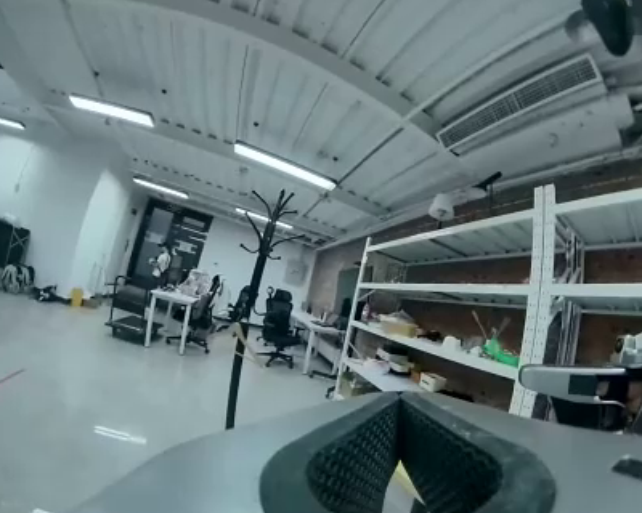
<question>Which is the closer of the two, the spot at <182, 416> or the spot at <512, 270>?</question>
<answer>The spot at <512, 270></answer>
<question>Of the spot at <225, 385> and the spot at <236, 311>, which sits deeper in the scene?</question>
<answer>The spot at <236, 311></answer>
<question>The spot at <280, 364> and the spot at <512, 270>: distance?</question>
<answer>Around 357 centimetres</answer>
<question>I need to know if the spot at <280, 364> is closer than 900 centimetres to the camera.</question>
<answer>Yes</answer>
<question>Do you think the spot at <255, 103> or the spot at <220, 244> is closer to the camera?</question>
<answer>The spot at <255, 103></answer>
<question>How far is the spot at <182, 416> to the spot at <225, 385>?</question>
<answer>Around 86 centimetres</answer>
